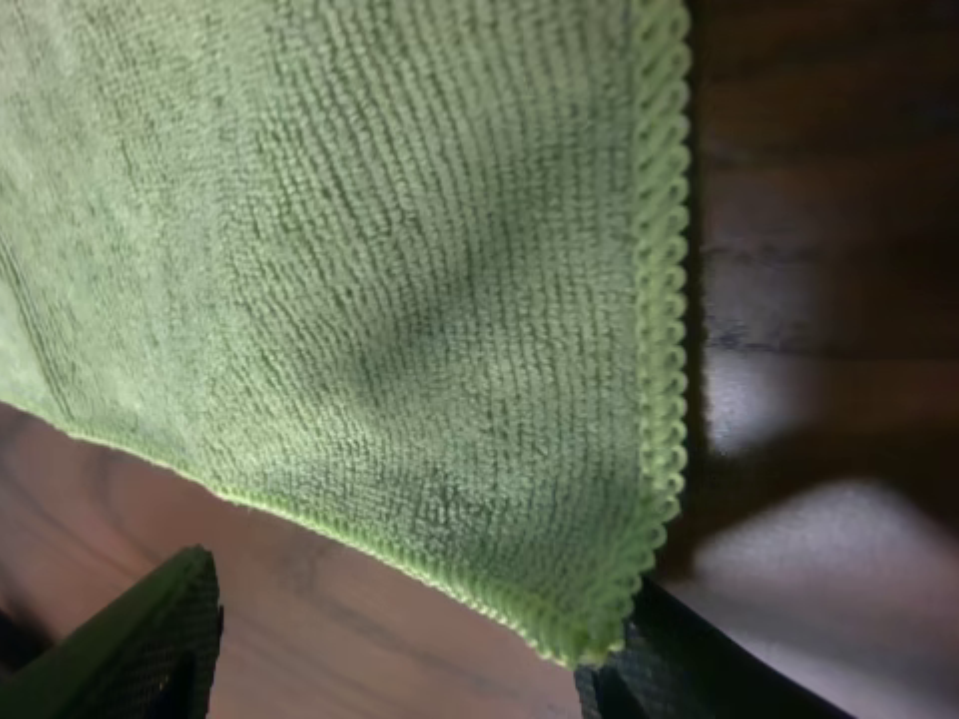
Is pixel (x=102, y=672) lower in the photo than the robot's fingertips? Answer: yes
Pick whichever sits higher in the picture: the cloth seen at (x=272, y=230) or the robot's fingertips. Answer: the cloth seen at (x=272, y=230)
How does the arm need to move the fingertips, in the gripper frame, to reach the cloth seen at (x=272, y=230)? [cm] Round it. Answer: left 2 / up 5 / forward 2
